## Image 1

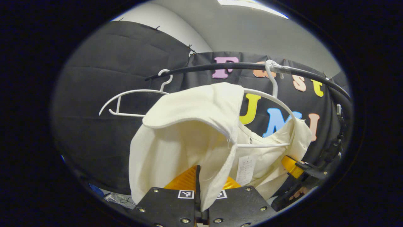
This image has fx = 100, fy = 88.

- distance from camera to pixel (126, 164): 661 millimeters
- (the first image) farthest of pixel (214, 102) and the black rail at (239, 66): the black rail at (239, 66)
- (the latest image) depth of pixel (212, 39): 2048 millimeters
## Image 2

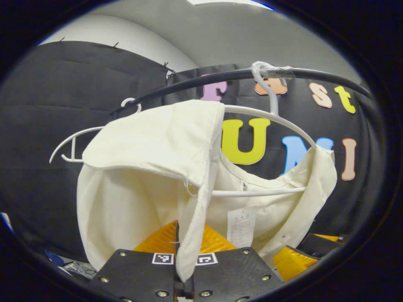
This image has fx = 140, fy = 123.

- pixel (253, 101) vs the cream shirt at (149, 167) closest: the cream shirt at (149, 167)
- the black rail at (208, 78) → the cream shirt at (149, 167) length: 205 millimeters
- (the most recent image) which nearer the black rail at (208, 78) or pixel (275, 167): the black rail at (208, 78)
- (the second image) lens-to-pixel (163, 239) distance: 90 millimeters
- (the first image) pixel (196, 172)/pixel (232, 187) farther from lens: pixel (196, 172)
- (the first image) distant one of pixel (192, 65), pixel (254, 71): pixel (192, 65)
